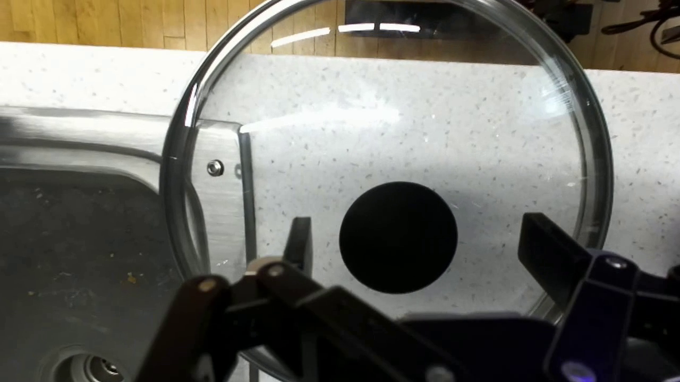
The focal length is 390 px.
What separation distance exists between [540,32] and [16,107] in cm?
32.1

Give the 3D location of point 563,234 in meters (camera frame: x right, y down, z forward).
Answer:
(0.078, 0.017, 0.137)

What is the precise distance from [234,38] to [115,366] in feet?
1.36

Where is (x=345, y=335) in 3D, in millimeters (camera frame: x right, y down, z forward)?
(0, 31, 81)

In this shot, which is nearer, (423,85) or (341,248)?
(341,248)

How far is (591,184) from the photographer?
24.6 cm

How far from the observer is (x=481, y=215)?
256 mm

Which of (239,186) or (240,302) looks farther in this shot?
(239,186)

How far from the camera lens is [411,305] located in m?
0.27

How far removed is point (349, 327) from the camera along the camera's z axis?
0.08 m

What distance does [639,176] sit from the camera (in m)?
0.25

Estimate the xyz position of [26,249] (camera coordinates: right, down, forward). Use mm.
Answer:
(-330, 66, 404)

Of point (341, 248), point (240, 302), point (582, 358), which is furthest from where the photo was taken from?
point (341, 248)

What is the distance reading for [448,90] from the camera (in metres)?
0.24

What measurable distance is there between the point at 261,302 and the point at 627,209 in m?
0.26

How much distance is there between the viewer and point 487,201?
25.4 centimetres

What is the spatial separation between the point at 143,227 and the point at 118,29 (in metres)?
0.91

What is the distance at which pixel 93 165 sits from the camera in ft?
0.84

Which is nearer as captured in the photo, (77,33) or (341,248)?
(341,248)

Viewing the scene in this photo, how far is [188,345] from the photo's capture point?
8.3 centimetres

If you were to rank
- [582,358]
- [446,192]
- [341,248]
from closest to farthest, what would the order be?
[582,358]
[341,248]
[446,192]

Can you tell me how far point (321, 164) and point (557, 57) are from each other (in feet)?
0.50

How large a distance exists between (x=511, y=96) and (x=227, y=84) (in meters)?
0.18
